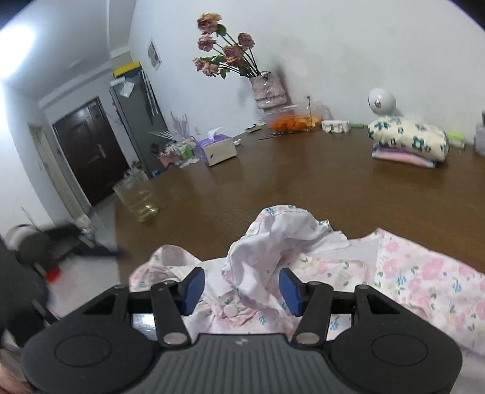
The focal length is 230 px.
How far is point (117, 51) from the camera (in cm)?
224.4
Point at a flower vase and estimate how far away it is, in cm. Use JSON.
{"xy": [268, 91], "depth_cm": 72.7}
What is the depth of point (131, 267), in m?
0.348
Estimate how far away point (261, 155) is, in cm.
58.9
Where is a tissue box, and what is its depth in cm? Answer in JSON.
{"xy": [218, 149], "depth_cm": 62.7}
